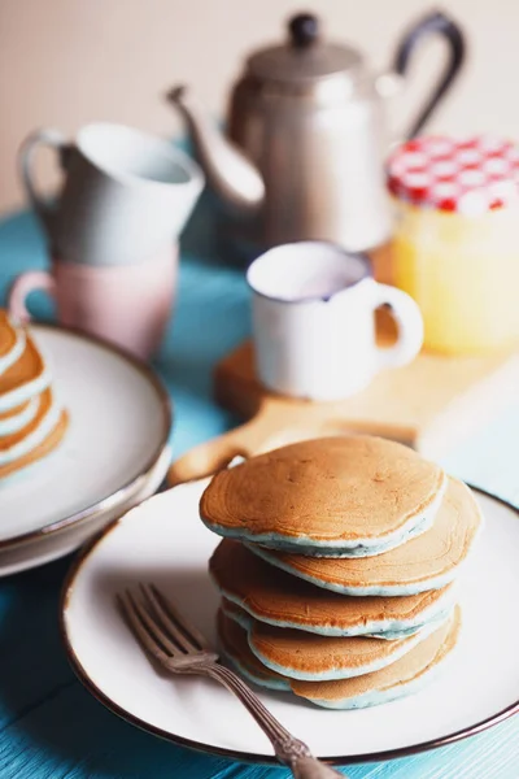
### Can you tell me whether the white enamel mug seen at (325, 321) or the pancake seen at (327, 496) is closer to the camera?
The pancake.

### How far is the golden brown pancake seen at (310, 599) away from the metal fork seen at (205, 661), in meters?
0.058 meters.

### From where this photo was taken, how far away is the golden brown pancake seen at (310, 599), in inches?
27.4 inches.

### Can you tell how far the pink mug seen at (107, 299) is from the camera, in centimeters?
98.6 centimeters.

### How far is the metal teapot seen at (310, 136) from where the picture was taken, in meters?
1.032 meters.

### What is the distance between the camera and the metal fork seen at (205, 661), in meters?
0.720 meters.

